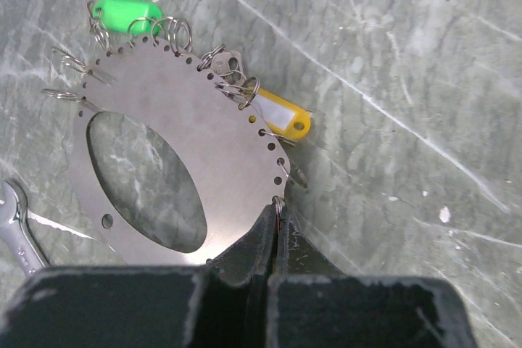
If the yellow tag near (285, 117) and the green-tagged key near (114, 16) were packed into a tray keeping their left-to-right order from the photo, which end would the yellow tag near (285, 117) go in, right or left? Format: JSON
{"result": "right"}
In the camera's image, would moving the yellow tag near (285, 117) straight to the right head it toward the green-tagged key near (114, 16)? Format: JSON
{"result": "no"}
